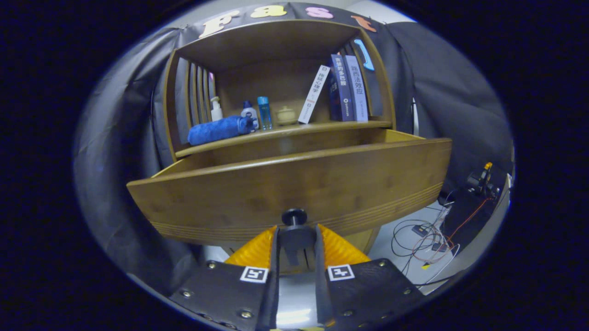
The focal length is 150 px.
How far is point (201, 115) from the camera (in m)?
0.399
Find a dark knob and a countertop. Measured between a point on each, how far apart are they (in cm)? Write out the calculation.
Dark knob: at (294, 217), depth ≈ 15.0 cm
Countertop: at (285, 133), depth ≈ 28.6 cm
Gap in the image plane ≈ 14.2 cm
Depth gap = 28.6 − 15.0 = 13.6 cm
Total distance = √(gap in the image plane² + depth gap²) = √(14.2² + 13.6²) = 19.7 cm
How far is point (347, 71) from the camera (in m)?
0.331
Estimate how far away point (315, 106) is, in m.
0.583
